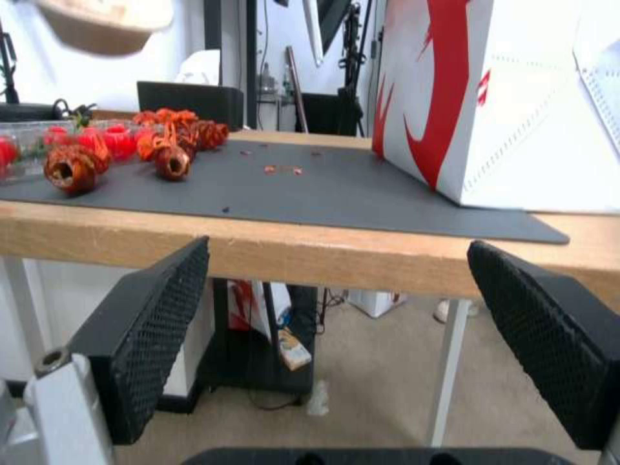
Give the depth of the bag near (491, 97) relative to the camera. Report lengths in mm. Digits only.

262

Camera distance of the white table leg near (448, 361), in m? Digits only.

0.882

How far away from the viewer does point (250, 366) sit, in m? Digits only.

1.199

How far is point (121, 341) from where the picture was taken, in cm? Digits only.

6.9

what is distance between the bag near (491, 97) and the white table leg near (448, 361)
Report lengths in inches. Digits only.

29.8

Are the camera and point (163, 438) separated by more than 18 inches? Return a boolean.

True

